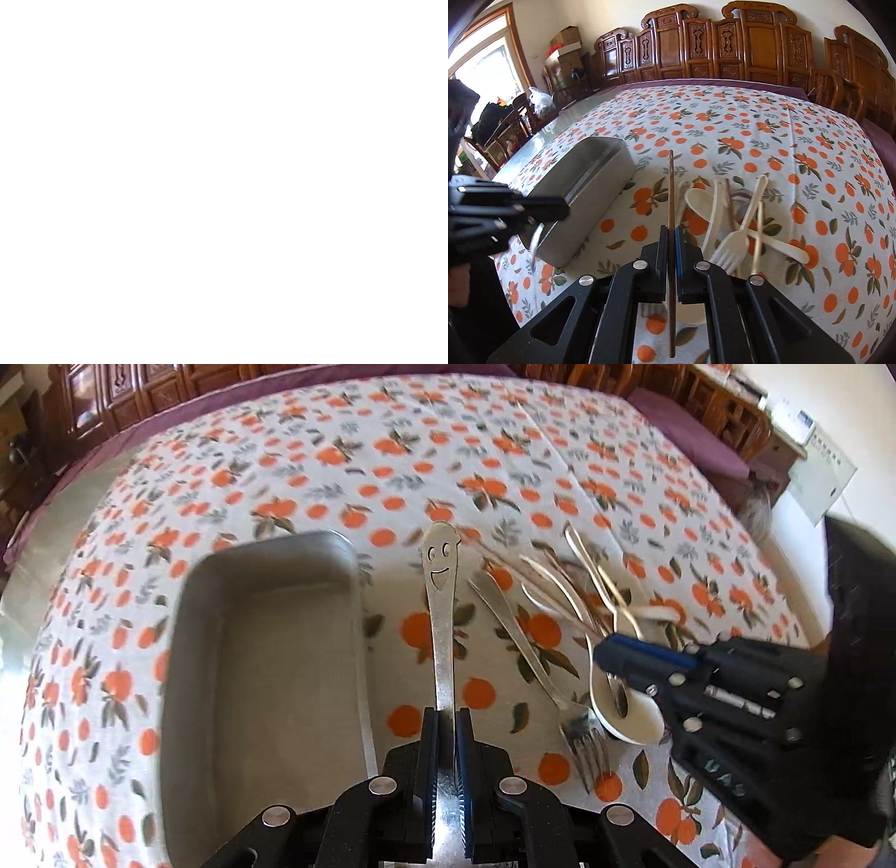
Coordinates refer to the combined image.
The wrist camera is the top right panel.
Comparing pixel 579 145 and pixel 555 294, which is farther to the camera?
pixel 579 145

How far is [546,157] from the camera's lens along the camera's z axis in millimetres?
417

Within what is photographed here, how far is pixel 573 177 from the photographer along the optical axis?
11.32 inches

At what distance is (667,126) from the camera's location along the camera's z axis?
357 mm

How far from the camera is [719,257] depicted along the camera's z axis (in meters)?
0.140

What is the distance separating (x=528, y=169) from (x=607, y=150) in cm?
34.9

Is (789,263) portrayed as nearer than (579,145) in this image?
Yes

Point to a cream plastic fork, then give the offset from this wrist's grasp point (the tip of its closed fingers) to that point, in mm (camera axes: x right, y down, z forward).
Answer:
[730, 249], offset (52, 17, 10)

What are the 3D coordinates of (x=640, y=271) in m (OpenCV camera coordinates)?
(-0.015, 0.039, 0.074)

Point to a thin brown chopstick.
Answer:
(671, 179)

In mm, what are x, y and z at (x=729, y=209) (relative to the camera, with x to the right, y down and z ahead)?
(62, 21, 175)

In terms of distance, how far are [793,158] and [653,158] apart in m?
0.238

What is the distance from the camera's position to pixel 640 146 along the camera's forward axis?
322mm

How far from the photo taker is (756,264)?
142mm

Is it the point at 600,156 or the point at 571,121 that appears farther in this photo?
the point at 571,121

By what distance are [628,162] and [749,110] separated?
317 mm

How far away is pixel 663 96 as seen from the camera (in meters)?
0.517

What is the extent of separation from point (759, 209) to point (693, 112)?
298 millimetres

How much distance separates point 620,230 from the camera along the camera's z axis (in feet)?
0.667
